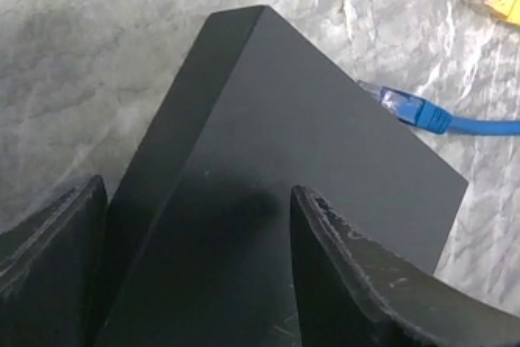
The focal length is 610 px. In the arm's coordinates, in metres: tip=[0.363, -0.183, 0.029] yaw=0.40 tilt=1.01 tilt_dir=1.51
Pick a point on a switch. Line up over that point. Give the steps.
Switch: at (270, 153)
Spot straight below the gripper: (196, 198)
Gap right in the image ≈ 0.018 m
Gap up in the image ≈ 0.011 m
Image right, in the arm's axes = (cos(yaw), sin(yaw)) = (cos(0.40), sin(0.40)) = (0.921, 0.389)
Image up, in the arm's axes = (-sin(yaw), cos(yaw)) = (-0.389, 0.921)
Move = gap right · image right + gap up · image up = 0.018 · (0.921, 0.389) + 0.011 · (-0.389, 0.921) = (0.012, 0.017) m
Target = tip + move = (0.363, -0.183) + (0.012, 0.017) = (0.375, -0.166) m
Length of the move = √(0.012² + 0.017²) = 0.021 m
Lined up to begin with (within 0.02 m)? 0.021 ≥ 0.02, so no
